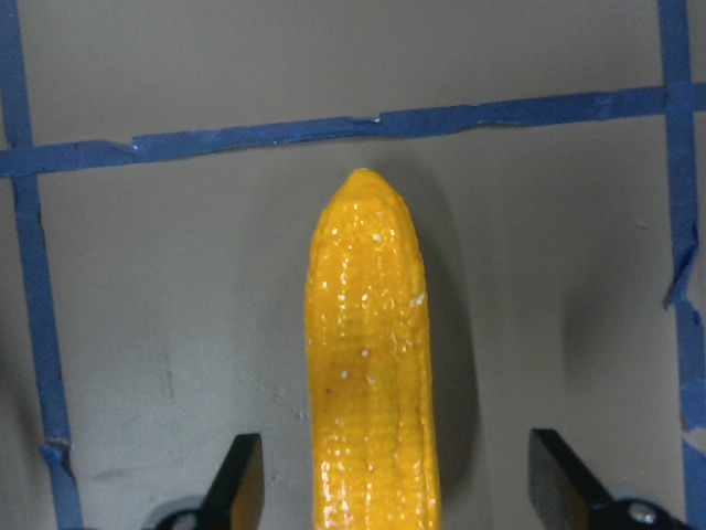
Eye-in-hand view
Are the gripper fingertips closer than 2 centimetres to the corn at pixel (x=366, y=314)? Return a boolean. False
